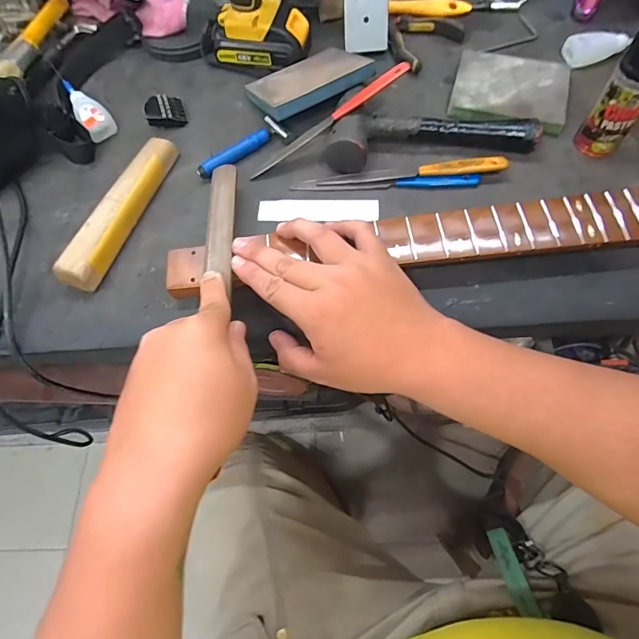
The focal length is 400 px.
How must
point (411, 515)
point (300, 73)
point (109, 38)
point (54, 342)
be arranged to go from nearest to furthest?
1. point (54, 342)
2. point (300, 73)
3. point (109, 38)
4. point (411, 515)

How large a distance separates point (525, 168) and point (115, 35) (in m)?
0.532

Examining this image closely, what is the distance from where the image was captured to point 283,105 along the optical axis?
41.8 cm

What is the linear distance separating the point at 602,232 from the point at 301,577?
43.8 centimetres

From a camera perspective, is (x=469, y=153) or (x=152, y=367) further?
(x=469, y=153)

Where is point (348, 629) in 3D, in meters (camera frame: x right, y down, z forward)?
(0.029, 0.312, 0.408)

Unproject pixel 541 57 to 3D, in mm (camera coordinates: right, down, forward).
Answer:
(264, -310, 481)

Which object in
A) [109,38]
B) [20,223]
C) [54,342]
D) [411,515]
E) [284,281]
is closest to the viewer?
[284,281]

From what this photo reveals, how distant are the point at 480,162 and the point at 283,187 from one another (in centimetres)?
19.8

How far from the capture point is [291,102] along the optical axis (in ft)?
1.372

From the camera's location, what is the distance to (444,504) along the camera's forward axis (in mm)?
939

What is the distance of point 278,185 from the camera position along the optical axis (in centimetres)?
42.1

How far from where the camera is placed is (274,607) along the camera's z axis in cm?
40.3

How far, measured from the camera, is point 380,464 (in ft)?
3.236

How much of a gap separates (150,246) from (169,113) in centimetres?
16.8

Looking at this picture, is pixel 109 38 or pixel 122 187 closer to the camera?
pixel 122 187

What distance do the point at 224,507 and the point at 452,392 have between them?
318 mm

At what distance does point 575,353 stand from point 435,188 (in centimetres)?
42.6

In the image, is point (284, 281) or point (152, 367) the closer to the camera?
point (152, 367)

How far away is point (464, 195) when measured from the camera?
0.401 meters

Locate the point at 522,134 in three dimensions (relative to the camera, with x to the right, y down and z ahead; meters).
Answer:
(0.199, -0.181, 0.397)

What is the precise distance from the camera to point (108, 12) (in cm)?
51.0

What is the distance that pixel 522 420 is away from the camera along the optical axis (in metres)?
0.274
